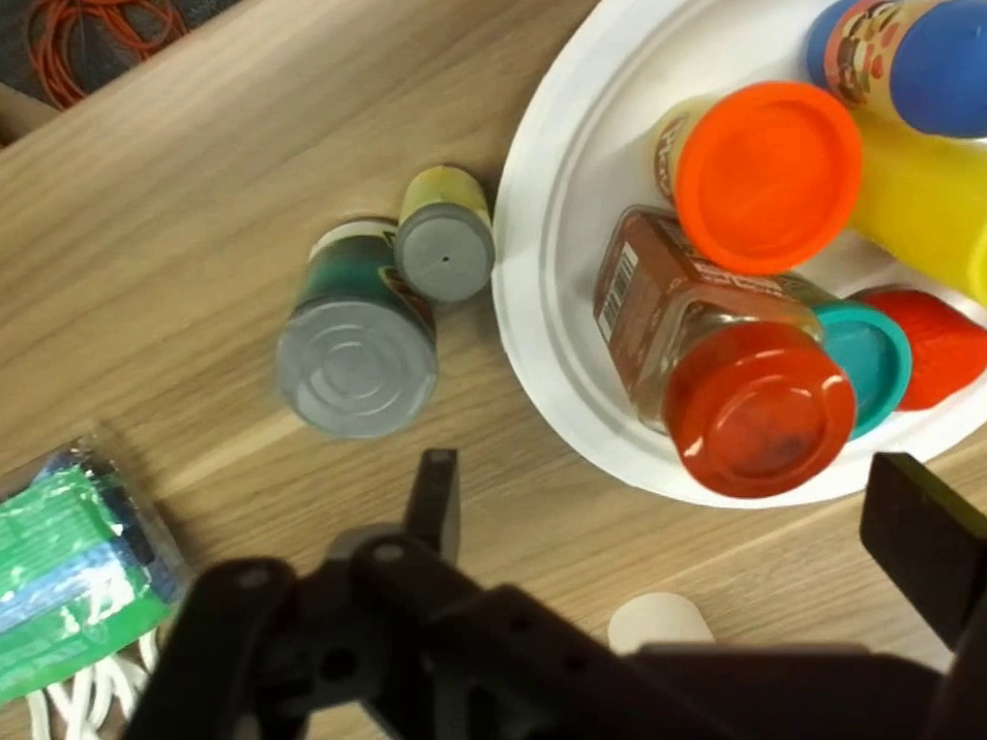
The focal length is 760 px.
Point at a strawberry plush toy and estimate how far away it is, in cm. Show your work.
Pixel: (948, 351)
Edge pixels: (922, 293), (951, 394)
Size in the image = sqrt((951 - 922)^2 + (394 - 293)^2) = 105 px
Physical size: about 3.6 cm
Distance from the camera = focal length * physical size / size in the image = 760 * 3.6 / 105 = 26.1 cm
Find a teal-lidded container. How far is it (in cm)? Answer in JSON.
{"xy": [870, 359], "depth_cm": 23.8}
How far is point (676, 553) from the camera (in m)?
0.343
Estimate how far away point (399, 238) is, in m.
0.206
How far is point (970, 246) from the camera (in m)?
0.177
